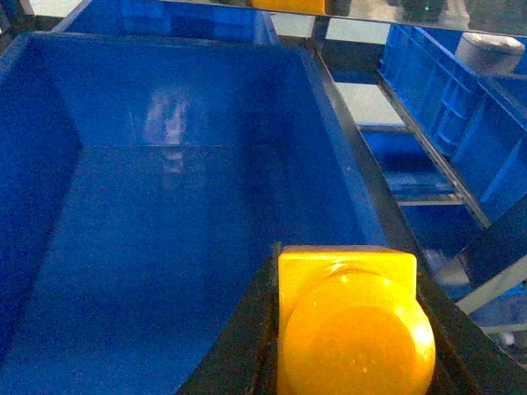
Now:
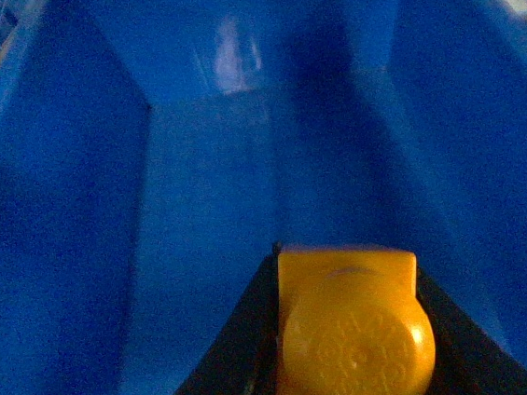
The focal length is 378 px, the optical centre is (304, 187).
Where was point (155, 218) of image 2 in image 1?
[66, 235]
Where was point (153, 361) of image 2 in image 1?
[39, 348]
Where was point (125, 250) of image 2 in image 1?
[33, 256]
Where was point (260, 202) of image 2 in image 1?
[160, 232]
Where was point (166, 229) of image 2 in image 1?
[74, 245]
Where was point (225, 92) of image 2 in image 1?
[148, 144]
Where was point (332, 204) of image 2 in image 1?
[217, 240]
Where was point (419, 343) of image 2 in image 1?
on the gripper
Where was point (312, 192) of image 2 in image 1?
[204, 229]
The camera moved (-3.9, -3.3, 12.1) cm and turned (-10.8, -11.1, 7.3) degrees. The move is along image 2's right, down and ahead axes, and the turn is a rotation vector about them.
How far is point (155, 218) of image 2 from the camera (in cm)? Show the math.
Match in image 1: (66, 235)
Lens distortion: small
Corrected for the turn = (66, 235) rotated by (10.8, 11.1, -7.3) degrees = (163, 185)
Disparity in y = 185 − 218 = -33 px
Pixels from centre = 185 − 187 = -2 px
Depth = (focal length × move down − pixels from centre × move ahead) ÷ disparity = (378 × (-3.3) − (-2) × 12.1) ÷ (-33) = (-1247.4 − (-24.2)) ÷ (-33) = -1223.2 ÷ (-33) = 37.1 cm
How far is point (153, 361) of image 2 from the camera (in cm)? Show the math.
Match in image 1: (39, 348)
Lens distortion: small
Corrected for the turn = (39, 348) rotated by (10.8, 11.1, -7.3) degrees = (162, 281)
Disparity in y = 281 − 361 = -80 px
Pixels from centre = 281 − 187 = 94 px
Depth = (focal length × move down − pixels from centre × move ahead) ÷ disparity = (378 × (-3.3) − 94 × 12.1) ÷ (-80) = (-1247.4 − 1137.4) ÷ (-80) = -2384.8 ÷ (-80) = 29.8 cm
